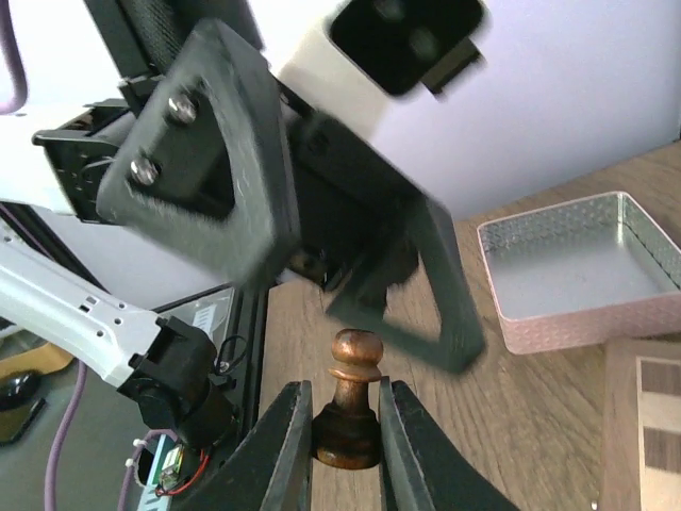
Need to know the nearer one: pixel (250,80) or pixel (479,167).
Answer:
pixel (250,80)
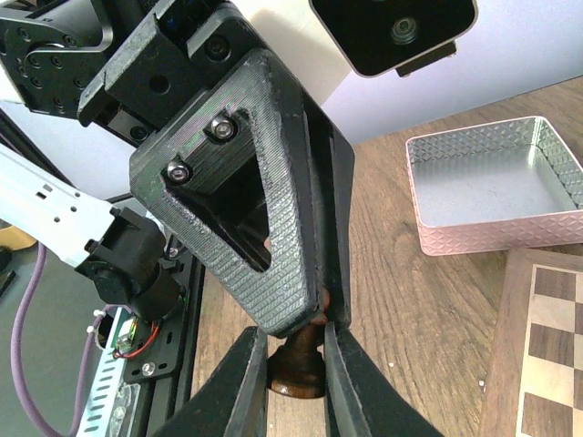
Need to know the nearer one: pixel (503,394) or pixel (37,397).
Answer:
pixel (503,394)
